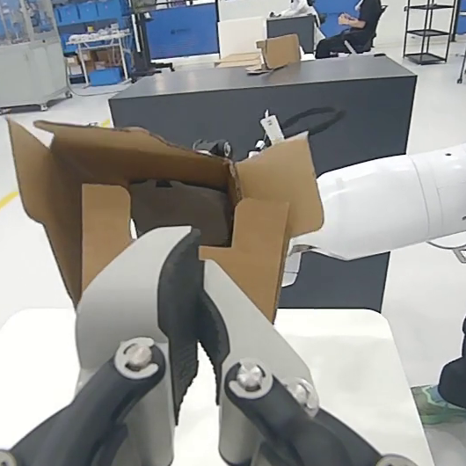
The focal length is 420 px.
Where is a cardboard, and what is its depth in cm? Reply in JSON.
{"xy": [273, 208], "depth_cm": 16.1}
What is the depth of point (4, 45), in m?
5.136
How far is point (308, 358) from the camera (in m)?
0.551
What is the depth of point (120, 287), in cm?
10.3
